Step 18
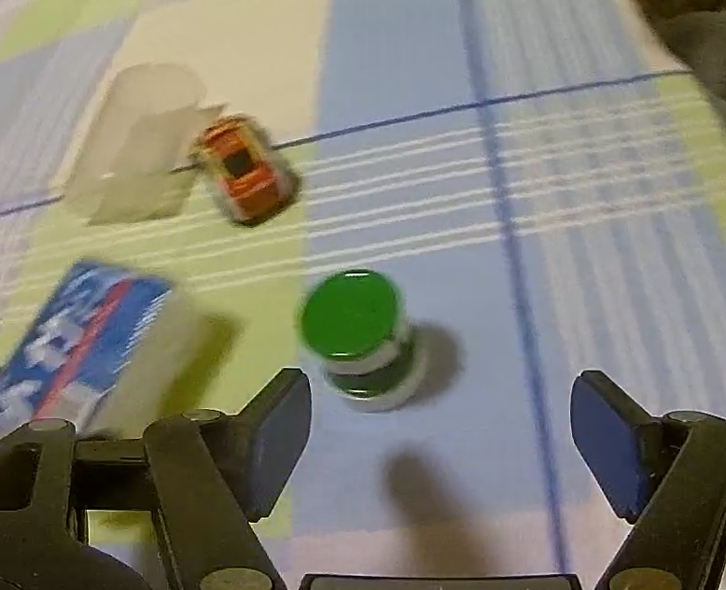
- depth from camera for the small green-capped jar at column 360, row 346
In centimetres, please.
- 19.3 cm
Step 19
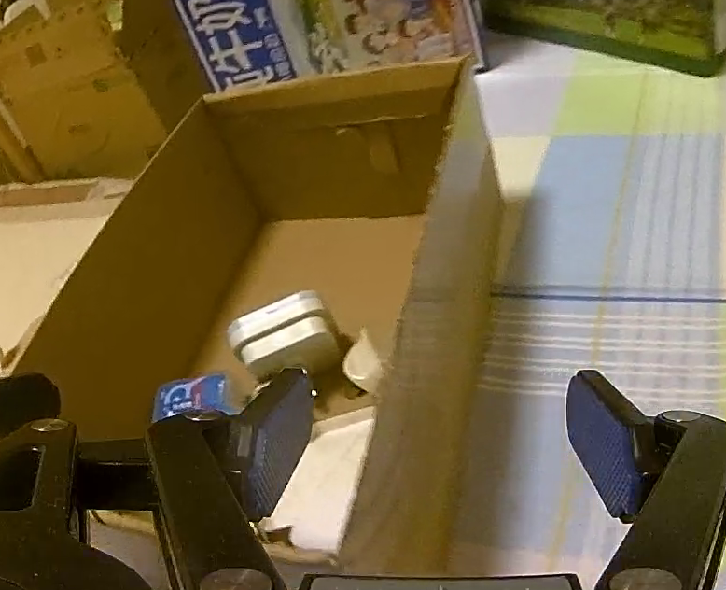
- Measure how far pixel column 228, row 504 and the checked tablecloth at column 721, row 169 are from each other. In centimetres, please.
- 49.4 cm
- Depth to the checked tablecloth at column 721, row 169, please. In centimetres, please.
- 46.7 cm
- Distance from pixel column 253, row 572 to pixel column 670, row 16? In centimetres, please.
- 60.2 cm
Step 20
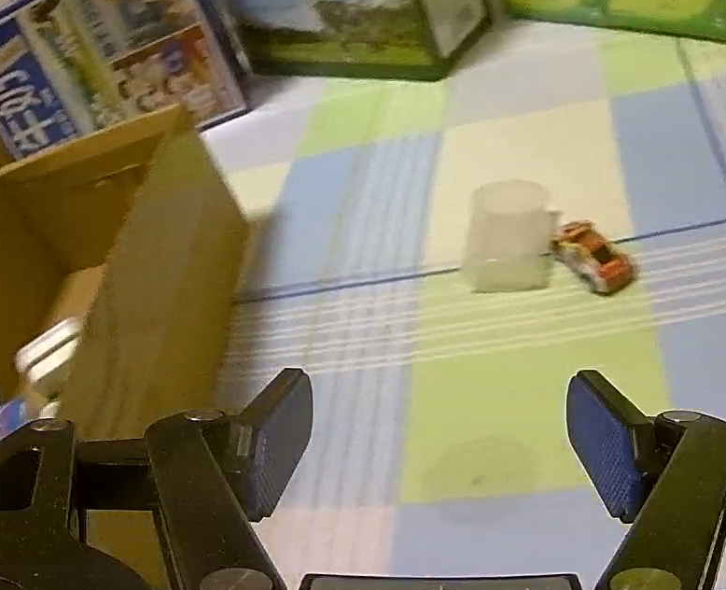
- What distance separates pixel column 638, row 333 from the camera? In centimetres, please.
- 38.6 cm
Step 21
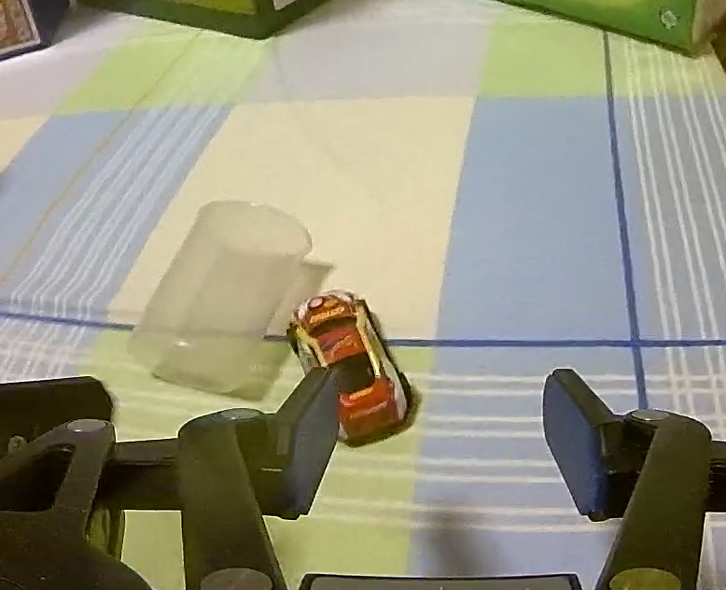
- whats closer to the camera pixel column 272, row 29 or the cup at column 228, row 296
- the cup at column 228, row 296
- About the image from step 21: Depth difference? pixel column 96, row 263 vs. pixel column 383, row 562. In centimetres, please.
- 12.1 cm
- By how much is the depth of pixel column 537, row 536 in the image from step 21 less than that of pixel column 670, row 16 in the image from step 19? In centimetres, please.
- 32.6 cm
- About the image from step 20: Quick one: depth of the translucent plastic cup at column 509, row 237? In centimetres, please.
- 46.3 cm
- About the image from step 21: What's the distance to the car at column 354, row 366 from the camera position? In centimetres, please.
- 23.8 cm
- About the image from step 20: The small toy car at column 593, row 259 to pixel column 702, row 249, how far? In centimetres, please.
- 7.3 cm
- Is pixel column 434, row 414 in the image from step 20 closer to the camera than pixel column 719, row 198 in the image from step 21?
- no
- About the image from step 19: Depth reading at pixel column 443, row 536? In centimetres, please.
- 33.7 cm
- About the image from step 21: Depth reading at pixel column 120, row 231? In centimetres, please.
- 34.2 cm
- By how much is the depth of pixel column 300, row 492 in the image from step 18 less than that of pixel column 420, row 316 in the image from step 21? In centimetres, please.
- 6.9 cm
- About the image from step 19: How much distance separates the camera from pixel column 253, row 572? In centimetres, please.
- 6.4 cm
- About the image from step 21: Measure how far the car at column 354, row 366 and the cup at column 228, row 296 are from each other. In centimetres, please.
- 7.5 cm
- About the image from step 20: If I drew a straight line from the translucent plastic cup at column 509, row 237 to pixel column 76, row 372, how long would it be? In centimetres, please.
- 28.8 cm
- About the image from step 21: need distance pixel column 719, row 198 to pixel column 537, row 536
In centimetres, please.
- 18.5 cm
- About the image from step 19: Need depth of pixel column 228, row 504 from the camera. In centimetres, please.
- 7.7 cm
